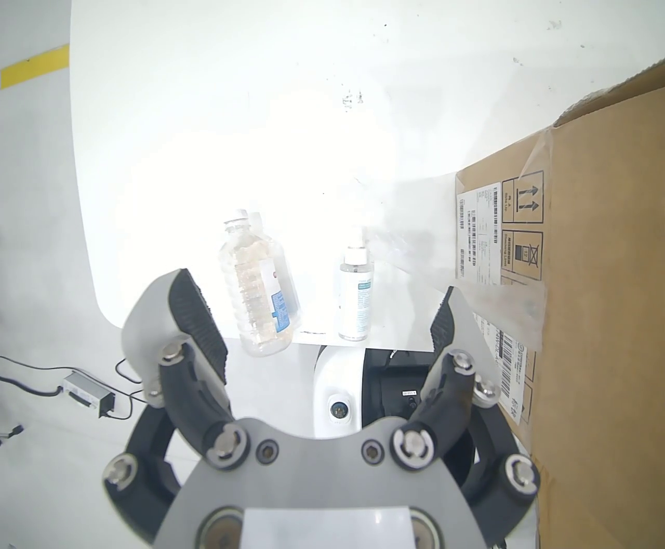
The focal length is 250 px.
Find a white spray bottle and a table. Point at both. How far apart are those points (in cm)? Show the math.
White spray bottle: at (356, 296), depth: about 30.0 cm
Table: at (259, 104), depth: about 30.4 cm
Difference in the image plane: about 26.8 cm
Depth difference = 30.4 - 30.0 = 0.4 cm
Distance = sqrt(difference in the image plane^2 + depth difference^2) = sqrt(26.8^2 + 0.4^2) = 26.8 cm
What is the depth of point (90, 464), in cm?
139.6
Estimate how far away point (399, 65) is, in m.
0.274
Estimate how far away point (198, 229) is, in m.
0.350
